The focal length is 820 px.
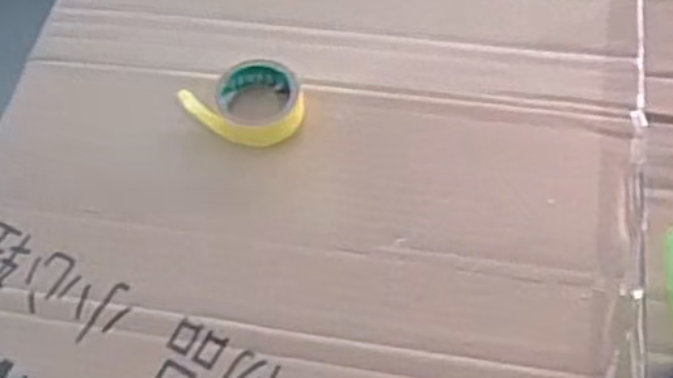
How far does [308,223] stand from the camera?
0.418 metres

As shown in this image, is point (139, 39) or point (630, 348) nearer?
point (630, 348)

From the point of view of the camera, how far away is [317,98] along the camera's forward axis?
459 millimetres

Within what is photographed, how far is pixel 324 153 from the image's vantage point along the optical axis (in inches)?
17.33

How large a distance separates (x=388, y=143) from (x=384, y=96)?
33 mm

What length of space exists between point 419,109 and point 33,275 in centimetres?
22.2

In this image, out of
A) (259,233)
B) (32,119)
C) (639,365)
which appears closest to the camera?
(639,365)

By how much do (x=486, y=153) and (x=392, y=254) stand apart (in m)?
0.080

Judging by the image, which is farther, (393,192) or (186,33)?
(186,33)

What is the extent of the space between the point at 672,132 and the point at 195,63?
0.269m

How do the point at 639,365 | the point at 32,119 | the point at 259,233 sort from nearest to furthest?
the point at 639,365 → the point at 259,233 → the point at 32,119

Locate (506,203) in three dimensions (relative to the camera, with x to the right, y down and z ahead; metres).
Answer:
(0.087, 0.007, 0.422)

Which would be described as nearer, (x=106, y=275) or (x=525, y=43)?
(x=106, y=275)

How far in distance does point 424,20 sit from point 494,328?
20.1 centimetres

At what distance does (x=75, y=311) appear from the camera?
1.302ft

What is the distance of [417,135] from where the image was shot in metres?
0.446

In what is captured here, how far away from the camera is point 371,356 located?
1.246 ft

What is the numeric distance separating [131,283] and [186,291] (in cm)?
2.8

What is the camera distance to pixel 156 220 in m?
0.423

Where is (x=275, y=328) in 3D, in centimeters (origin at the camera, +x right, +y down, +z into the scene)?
(-2.9, 6.6, 38.9)

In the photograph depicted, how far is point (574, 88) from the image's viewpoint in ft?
1.511

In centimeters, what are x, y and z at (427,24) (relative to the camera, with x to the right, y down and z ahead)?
(5.5, -9.9, 49.2)

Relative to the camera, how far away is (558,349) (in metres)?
0.378
